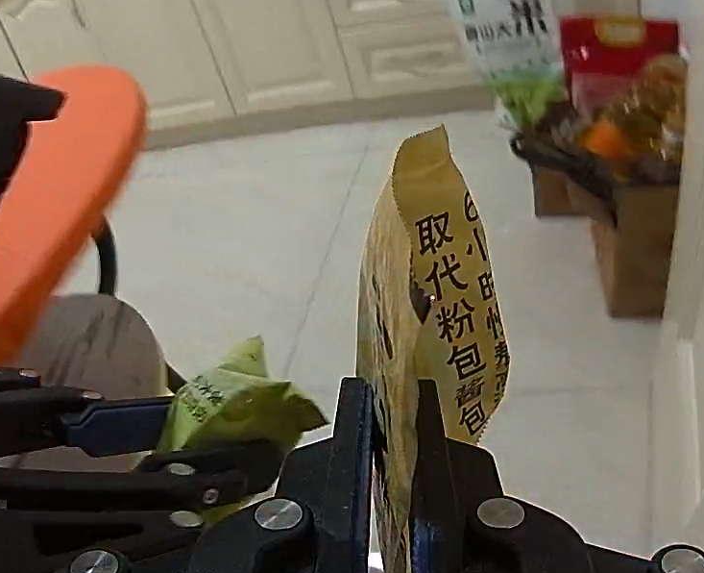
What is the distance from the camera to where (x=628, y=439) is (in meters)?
0.831

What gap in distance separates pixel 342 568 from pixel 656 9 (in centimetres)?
136.6

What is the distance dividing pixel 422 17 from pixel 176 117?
0.892 meters

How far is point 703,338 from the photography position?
518 mm

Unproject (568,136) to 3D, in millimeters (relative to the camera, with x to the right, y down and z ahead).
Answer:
(378, -261, 965)

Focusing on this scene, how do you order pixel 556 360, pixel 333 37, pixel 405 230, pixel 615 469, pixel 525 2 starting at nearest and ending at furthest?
pixel 405 230 → pixel 615 469 → pixel 556 360 → pixel 525 2 → pixel 333 37

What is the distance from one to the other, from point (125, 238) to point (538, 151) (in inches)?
45.09

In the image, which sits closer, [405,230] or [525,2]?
[405,230]

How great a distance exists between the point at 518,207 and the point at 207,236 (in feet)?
2.549

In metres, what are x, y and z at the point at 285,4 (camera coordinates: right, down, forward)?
(-0.190, -0.771, 1.492)

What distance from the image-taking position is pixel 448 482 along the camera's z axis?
0.093 m

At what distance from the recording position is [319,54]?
5.192ft

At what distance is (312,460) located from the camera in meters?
0.102

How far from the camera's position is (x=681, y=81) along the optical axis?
796 mm

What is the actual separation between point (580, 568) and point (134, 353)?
0.568 meters

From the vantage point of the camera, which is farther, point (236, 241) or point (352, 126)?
point (352, 126)

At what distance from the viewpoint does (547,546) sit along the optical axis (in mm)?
75

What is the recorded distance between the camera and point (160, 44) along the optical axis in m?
1.665

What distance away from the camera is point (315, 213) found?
145.0cm

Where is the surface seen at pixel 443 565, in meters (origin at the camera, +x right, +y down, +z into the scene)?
(0.013, 0.041, 0.078)

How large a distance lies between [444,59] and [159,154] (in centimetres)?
100.8

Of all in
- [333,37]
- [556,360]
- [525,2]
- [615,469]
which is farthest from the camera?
[333,37]

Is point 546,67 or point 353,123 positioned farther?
point 353,123
